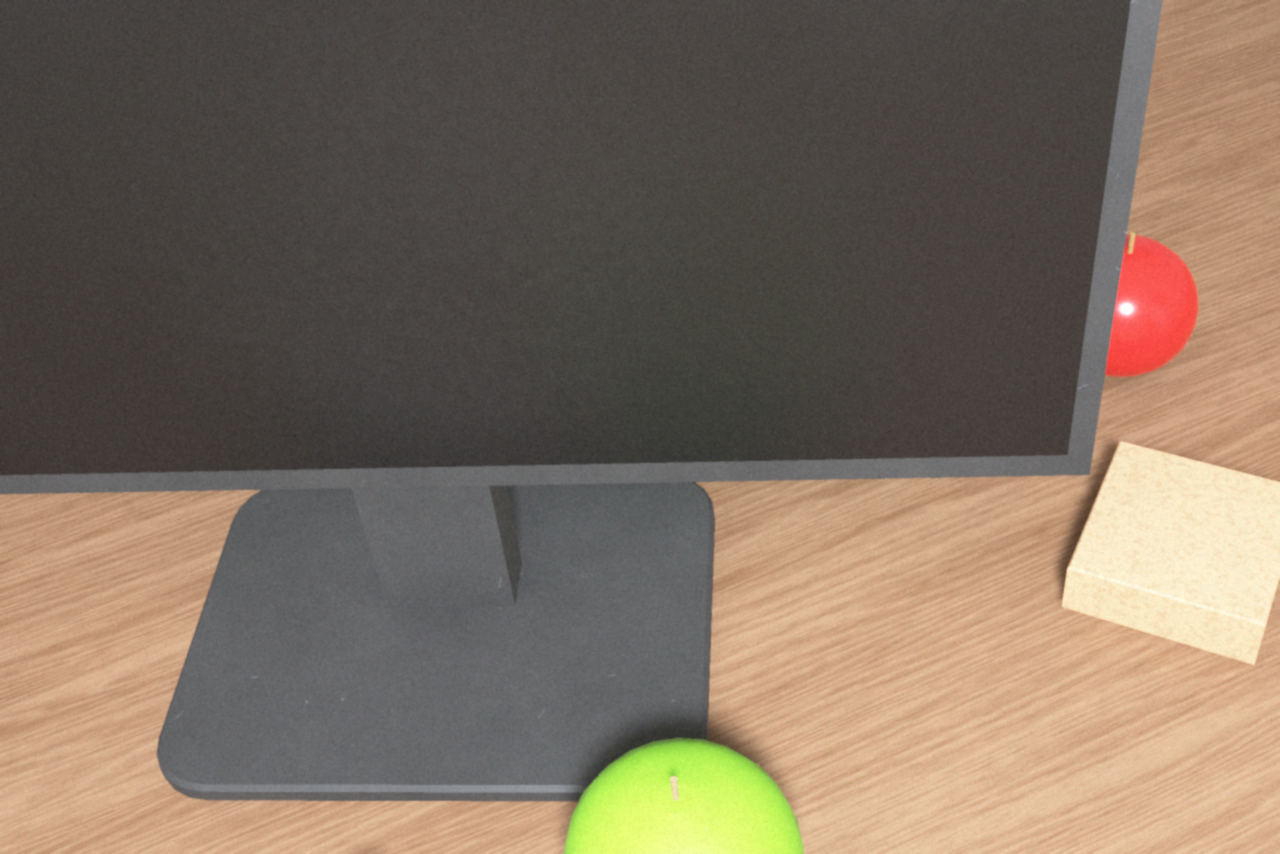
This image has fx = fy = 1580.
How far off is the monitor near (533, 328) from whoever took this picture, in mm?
Estimated at 545 mm.

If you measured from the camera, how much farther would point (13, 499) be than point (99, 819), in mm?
That's about 138 mm.

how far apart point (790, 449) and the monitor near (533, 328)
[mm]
About 106 mm.

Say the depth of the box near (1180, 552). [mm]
Roughly 635 mm from the viewpoint.

